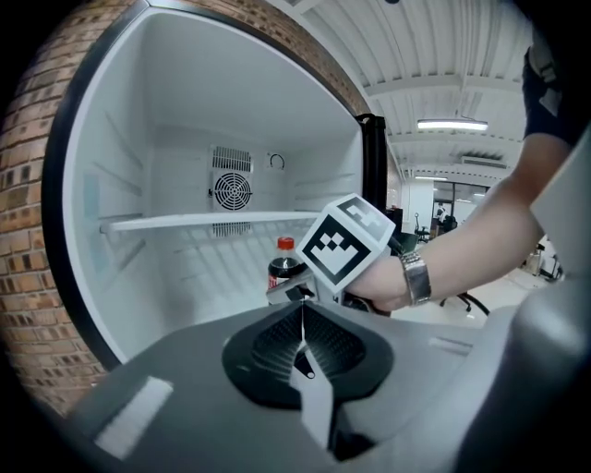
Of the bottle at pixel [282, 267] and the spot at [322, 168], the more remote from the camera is the spot at [322, 168].
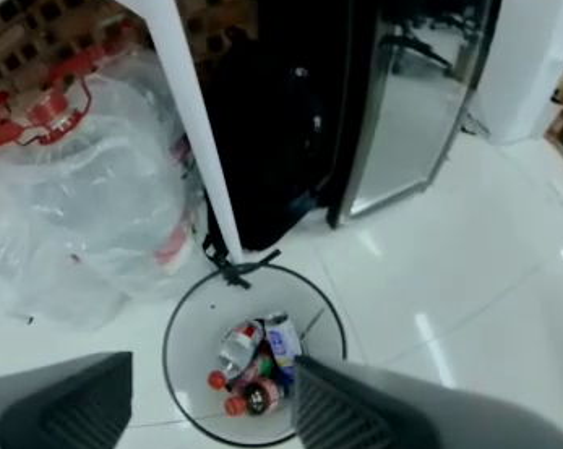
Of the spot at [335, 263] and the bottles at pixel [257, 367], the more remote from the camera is the spot at [335, 263].
